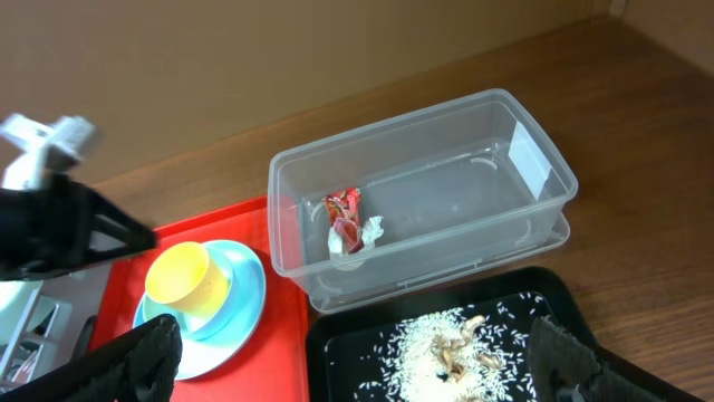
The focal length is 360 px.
depth reading for the yellow cup: 40.4 centimeters
L/R of the yellow cup w.r.t. gripper: Left
